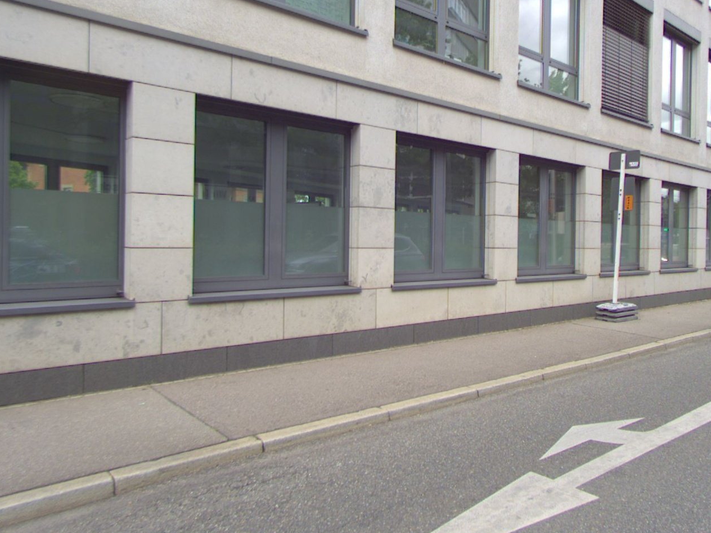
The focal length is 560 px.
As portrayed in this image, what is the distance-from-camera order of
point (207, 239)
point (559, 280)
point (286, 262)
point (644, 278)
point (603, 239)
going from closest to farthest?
point (207, 239) < point (286, 262) < point (559, 280) < point (603, 239) < point (644, 278)

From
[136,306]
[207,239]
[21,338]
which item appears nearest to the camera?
[21,338]

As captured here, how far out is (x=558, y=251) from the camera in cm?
1013

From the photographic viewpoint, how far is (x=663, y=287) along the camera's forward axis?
12.3m

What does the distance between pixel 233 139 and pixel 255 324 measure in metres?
4.47

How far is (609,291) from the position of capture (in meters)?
10.8

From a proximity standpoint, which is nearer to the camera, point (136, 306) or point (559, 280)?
point (136, 306)

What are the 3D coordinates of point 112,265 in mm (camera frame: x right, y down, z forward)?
(-2303, -12, 5448)

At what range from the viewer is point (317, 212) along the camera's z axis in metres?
6.81

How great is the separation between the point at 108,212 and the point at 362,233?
114 inches

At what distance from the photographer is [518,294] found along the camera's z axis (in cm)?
899

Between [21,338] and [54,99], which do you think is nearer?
[21,338]

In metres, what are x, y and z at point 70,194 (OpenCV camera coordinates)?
(-2.58, -0.64, 5.19)

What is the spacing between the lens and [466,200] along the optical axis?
840 centimetres

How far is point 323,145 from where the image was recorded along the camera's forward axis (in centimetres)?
993

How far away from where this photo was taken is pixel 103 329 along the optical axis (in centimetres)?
520

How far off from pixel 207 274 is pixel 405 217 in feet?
9.55

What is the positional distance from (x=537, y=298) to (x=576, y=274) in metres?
1.26

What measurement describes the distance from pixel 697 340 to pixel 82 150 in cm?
883

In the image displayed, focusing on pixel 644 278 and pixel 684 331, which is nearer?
pixel 684 331

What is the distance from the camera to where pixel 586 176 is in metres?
10.2

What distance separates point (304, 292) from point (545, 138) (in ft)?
17.5

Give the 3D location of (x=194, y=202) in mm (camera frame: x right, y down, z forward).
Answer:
(-1654, -643, 5853)
